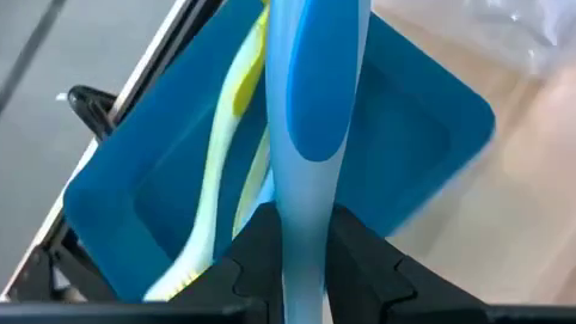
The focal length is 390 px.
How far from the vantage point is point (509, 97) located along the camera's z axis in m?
0.275

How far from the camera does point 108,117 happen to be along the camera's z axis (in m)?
0.372

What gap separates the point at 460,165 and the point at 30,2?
2.080m

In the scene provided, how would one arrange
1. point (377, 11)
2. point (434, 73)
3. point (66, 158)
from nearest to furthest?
point (434, 73), point (377, 11), point (66, 158)

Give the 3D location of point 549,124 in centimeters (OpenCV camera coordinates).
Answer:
(17.6, -2.5, 26.6)

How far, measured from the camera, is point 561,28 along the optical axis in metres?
0.268

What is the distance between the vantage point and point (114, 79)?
152.5 centimetres

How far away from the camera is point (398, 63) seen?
0.281 metres

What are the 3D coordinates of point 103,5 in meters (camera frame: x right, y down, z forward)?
(-0.781, -0.662, 1.589)

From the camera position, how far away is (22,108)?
5.437ft

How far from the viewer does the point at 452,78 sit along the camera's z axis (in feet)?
0.772

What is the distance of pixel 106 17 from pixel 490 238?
1.717 metres

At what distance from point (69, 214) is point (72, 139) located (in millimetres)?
1445

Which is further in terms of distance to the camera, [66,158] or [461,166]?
[66,158]

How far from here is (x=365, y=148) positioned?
30.1 centimetres

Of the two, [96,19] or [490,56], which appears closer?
[490,56]

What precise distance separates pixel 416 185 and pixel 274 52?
22.9 cm

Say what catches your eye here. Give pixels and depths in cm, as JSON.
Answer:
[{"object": "teal bin", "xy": [412, 145], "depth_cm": 29.1}, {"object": "blue dish brush", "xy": [313, 83], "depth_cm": 8.3}]
